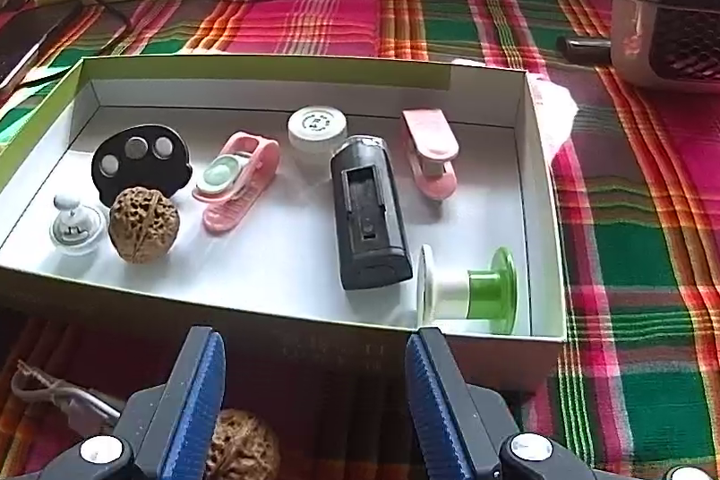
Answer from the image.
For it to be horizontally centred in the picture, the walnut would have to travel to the right.
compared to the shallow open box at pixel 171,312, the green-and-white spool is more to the right in this shot.
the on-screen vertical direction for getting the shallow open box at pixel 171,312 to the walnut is up
